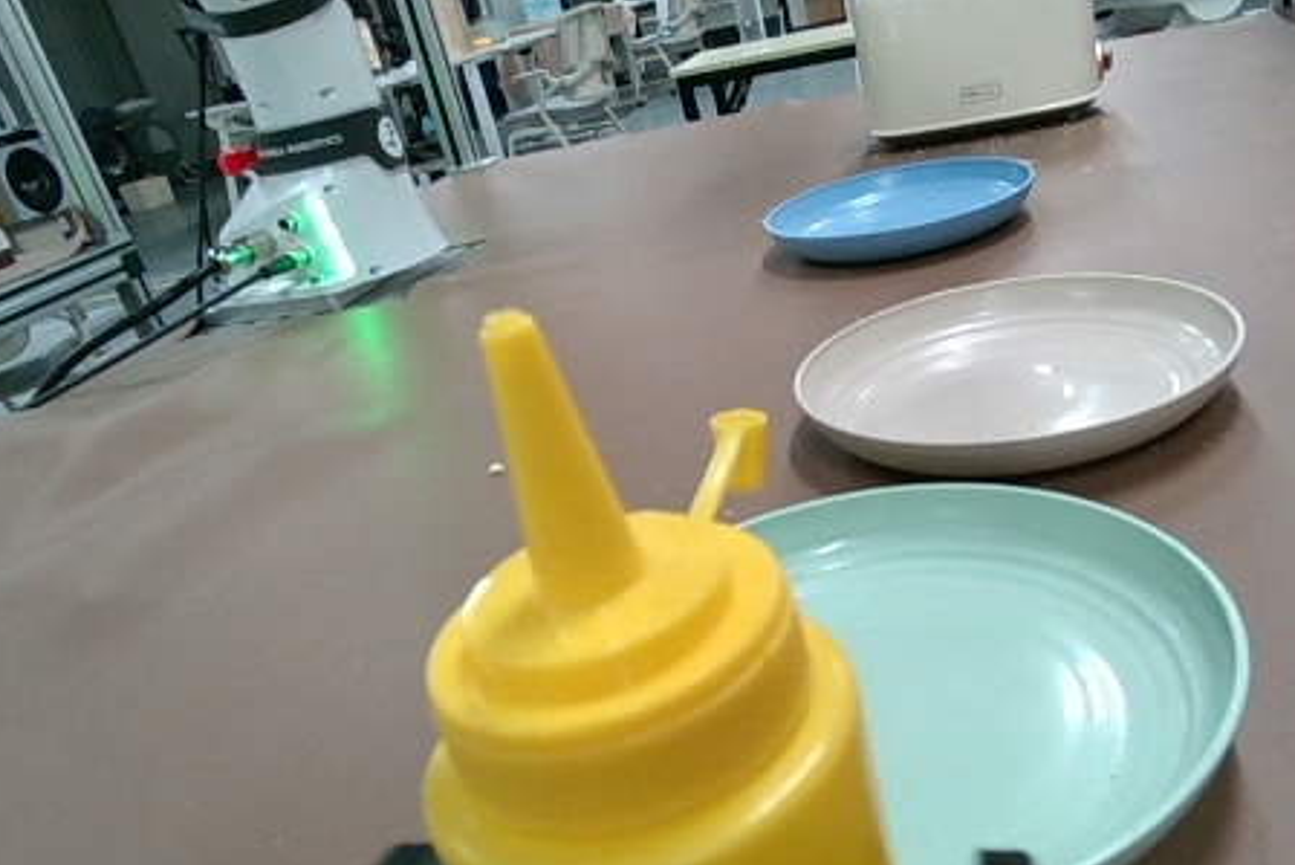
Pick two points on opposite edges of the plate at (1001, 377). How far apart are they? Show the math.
Physical size ≈ 18.8 cm
Edges: (803, 404), (1241, 346)
Size in pixels = √((1241 − 803)² + (404 − 346)²) = 442 px
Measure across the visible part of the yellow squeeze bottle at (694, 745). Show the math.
Physical size ≈ 4.3 cm
Edges: (427, 806), (855, 709)
Size in pixels = √((855 − 427)² + (806 − 709)²) = 439 px
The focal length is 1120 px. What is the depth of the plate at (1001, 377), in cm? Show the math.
Distance = focal length × physical size / size in pixels = 1120 × 18.8 / 442 = 47.6 cm
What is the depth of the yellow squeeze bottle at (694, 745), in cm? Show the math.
Distance = focal length × physical size / size in pixels = 1120 × 4.3 / 439 = 11.0 cm
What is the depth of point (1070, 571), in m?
0.357
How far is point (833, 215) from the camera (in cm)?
84.6
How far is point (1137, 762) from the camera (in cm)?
28.2
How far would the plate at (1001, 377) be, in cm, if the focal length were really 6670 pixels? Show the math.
Distance = focal length × physical size / size in pixels = 6670 × 18.8 / 442 = 283.7 cm
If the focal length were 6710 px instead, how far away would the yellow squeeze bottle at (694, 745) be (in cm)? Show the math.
Distance = focal length × physical size / size in pixels = 6710 × 4.3 / 439 = 65.7 cm
